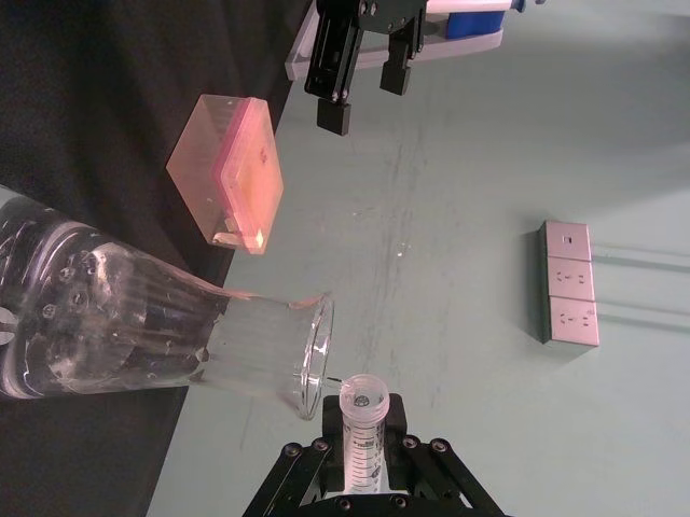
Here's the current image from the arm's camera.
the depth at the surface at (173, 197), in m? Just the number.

0.325

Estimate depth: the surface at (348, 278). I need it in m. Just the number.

0.818

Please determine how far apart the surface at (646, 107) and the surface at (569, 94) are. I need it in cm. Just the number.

18.0

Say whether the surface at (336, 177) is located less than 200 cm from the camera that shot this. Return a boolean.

True

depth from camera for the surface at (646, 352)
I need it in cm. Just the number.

75.2

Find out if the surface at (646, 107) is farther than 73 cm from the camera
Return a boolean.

True

